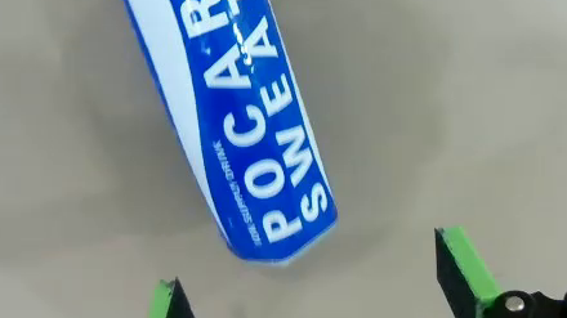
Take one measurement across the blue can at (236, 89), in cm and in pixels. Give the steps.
Physical span ≈ 4.7 cm
Opposite edges: (169, 114), (291, 69)
Span in the image = sqrt((291 - 169)^2 + (114 - 69)^2) = 130 px
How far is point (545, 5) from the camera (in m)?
0.243
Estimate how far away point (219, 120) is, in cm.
16.1
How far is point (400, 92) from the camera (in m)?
0.231
